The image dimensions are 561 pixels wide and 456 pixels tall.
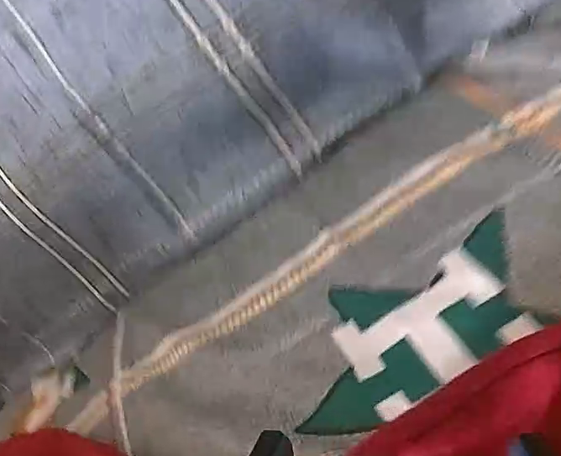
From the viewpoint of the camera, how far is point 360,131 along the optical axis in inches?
10.96

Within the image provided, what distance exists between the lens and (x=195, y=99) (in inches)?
11.86

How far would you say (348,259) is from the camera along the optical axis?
0.713 feet

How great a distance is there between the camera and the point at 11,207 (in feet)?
1.047

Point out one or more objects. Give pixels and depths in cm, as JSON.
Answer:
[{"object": "pillow", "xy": [49, 28], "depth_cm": 27.3}]

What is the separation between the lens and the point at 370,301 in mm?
196

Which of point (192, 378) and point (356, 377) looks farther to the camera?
point (192, 378)

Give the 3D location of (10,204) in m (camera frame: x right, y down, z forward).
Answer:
(-0.185, -0.022, 0.319)

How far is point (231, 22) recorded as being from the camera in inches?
10.97

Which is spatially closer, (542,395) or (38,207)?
(542,395)

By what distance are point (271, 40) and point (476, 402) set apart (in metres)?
0.231

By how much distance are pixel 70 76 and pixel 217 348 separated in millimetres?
185

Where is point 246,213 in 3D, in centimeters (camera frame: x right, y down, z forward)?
(-2.0, -0.8, 29.6)

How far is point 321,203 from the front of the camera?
256 mm

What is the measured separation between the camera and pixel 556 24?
0.770ft

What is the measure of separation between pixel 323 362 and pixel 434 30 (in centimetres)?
21.7

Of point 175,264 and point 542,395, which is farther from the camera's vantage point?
point 175,264

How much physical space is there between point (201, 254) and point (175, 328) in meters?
0.049
